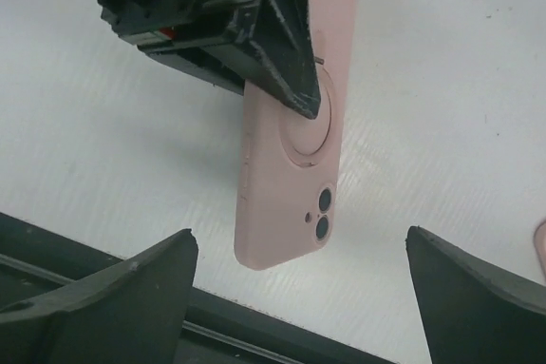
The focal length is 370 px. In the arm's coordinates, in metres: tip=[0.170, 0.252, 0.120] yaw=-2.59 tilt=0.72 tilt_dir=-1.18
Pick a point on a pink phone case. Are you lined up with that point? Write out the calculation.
Pink phone case: at (290, 152)
Going straight down, the gripper lands at: (289, 211)
Gap right in the picture ≈ 0.001 m
Gap up in the picture ≈ 0.031 m
Picture right, in the arm's axes = (cos(yaw), sin(yaw)) = (cos(-2.59), sin(-2.59)) = (-0.852, -0.524)
Picture up, in the arm's axes = (-sin(yaw), cos(yaw)) = (0.524, -0.852)
Move = gap right × picture right + gap up × picture up = 0.001 × (-0.852, -0.524) + 0.031 × (0.524, -0.852) = (0.015, -0.027) m
New position = tip + move = (0.170, 0.252) + (0.015, -0.027) = (0.185, 0.225) m
Distance to move = √(0.015² + (-0.027)²) = 0.031 m
Lined up (within 0.02 m)? 0.031 ≥ 0.02, so no
